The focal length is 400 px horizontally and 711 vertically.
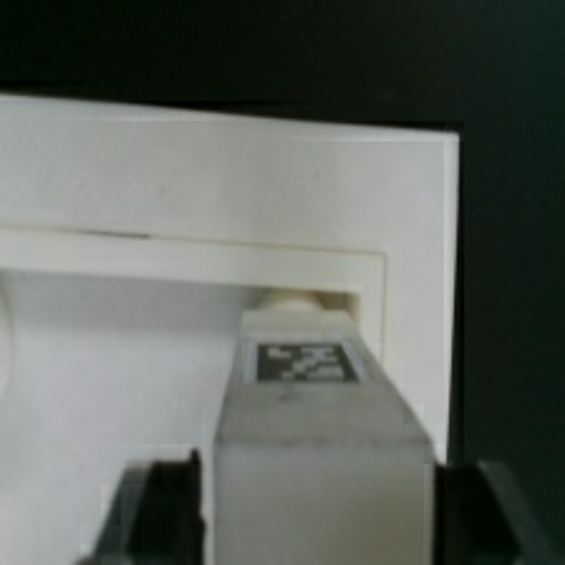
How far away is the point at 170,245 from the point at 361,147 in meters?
0.059

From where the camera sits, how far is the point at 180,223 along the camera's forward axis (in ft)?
0.384

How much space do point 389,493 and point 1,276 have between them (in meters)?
0.141

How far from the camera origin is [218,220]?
117 mm

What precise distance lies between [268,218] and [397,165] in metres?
0.039

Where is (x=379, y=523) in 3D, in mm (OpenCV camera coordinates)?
(16, 23, 68)

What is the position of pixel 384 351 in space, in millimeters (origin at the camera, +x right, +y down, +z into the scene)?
(30, 13, 122)

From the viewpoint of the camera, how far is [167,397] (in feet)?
0.485

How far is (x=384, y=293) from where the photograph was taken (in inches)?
4.74

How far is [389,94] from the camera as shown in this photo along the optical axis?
14.3cm

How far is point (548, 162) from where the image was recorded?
0.147 m

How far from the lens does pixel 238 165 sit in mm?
116

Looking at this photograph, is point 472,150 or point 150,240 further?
point 472,150

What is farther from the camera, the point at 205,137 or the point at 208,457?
the point at 208,457

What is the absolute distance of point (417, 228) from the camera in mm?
119

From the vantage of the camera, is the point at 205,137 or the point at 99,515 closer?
the point at 205,137

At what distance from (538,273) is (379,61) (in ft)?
0.246

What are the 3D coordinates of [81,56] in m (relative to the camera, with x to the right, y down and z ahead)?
(-0.071, -0.043, 0.138)

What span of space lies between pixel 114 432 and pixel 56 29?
0.270 ft

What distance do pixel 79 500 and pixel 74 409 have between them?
0.065ft

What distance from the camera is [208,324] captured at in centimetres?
14.7
